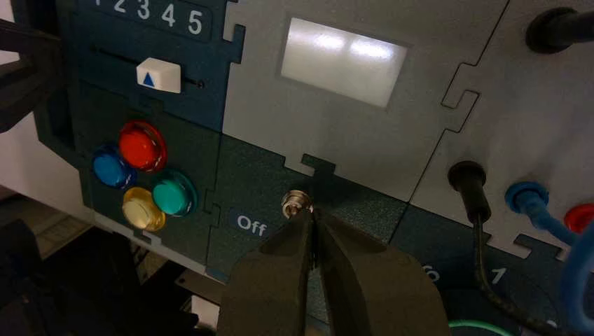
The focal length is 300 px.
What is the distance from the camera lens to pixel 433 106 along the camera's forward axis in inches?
4.72

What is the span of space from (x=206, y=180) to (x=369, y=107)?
10.4 cm

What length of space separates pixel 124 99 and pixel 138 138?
26 millimetres

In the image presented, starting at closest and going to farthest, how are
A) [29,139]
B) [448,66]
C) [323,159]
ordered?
[448,66] < [323,159] < [29,139]

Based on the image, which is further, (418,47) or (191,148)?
(191,148)

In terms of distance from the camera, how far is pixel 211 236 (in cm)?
19.4

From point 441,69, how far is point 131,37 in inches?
6.04

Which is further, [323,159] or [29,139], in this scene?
[29,139]

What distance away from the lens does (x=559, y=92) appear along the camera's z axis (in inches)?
4.09

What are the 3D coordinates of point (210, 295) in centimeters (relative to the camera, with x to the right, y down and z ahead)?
(-13.7, 20.7, 48.3)

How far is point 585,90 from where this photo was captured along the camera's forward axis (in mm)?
101

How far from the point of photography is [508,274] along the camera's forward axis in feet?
0.446

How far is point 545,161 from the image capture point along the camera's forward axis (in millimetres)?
113

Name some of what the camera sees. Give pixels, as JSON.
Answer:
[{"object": "silver toggle", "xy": [295, 203]}, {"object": "pale display window", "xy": [343, 62]}]

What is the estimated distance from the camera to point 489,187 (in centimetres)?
12.4

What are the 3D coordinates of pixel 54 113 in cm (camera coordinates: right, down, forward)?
(-16.4, -3.8, 20.1)

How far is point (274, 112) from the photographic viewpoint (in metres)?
0.146
